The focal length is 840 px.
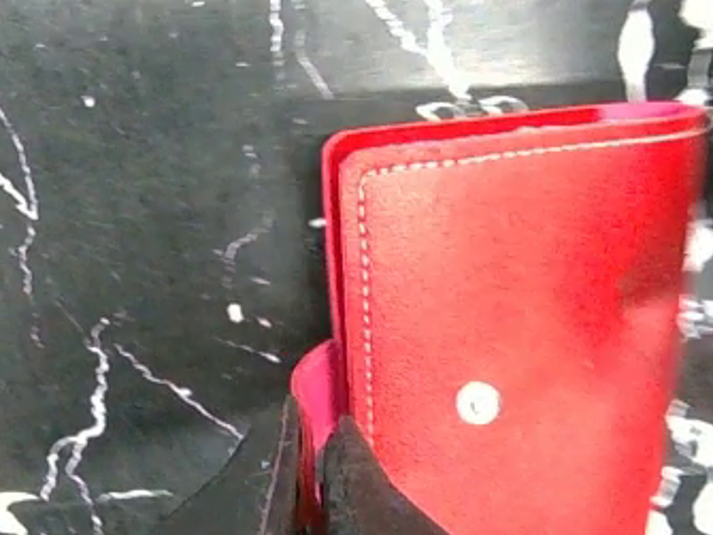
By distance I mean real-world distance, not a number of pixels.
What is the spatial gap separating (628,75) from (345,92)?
0.058 metres

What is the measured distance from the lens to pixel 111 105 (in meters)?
0.164

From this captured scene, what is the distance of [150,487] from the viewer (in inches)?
7.60

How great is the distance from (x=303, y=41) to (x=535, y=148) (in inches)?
1.95

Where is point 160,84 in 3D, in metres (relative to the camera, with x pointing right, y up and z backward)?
(-0.038, 0.036, -0.164)

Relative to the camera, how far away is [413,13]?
0.166 m

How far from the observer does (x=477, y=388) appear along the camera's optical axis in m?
0.164

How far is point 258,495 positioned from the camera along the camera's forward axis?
10.1cm

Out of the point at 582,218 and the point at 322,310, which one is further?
the point at 322,310

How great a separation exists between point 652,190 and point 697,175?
0.048 feet

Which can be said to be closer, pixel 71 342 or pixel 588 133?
pixel 588 133

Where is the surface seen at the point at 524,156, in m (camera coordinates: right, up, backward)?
(0.030, 0.019, -0.151)

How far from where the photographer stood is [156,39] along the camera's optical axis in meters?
0.161

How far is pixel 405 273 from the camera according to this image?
0.499 ft

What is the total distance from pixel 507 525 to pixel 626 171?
0.077 metres

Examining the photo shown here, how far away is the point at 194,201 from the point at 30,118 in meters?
0.035

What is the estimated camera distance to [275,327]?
7.22 inches

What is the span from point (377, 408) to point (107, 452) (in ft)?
0.230

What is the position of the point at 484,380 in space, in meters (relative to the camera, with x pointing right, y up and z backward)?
(0.025, -0.022, -0.164)

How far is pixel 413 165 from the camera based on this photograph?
0.147 meters

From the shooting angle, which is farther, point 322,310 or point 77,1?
point 322,310
